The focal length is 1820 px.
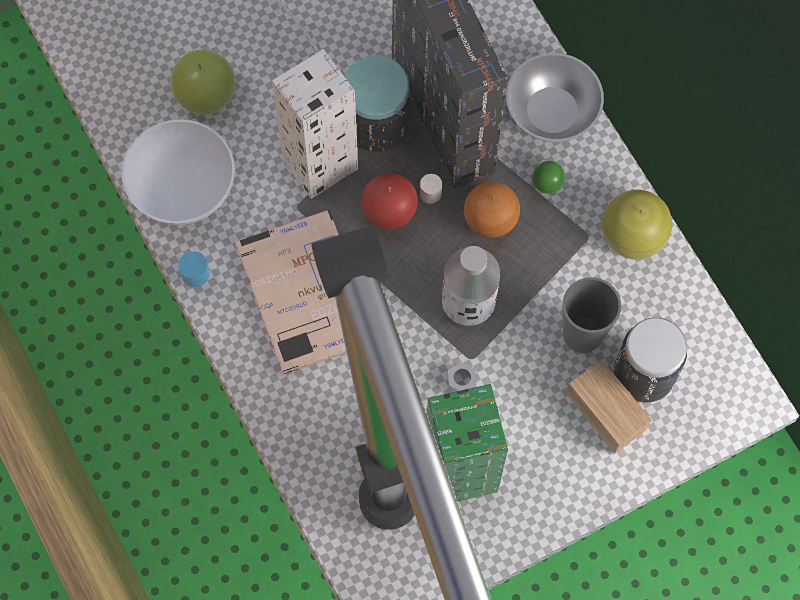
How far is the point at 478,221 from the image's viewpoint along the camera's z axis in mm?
2138

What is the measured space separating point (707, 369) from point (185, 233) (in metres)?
0.641

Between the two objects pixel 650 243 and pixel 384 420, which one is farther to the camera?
pixel 650 243

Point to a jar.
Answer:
[380,102]

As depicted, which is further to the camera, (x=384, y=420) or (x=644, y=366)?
(x=644, y=366)

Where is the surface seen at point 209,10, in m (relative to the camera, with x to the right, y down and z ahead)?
(-0.239, -0.364, 2.283)

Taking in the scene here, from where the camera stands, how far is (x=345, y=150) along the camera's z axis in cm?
213.6

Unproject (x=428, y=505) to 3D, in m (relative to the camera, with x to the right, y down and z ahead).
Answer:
(0.025, 0.181, 1.605)

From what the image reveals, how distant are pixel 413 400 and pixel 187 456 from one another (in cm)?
135.6

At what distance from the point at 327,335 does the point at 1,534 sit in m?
0.975

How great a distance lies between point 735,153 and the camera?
101.18 inches

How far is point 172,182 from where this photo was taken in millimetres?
2201

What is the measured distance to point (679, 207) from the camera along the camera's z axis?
2894 millimetres

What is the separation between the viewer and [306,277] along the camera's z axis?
2.154m

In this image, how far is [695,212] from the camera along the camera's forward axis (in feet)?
9.307

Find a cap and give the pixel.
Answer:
(430, 188)

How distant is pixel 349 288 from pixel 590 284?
51.9cm

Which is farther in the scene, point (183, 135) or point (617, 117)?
point (617, 117)

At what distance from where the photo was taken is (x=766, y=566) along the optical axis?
2.858m
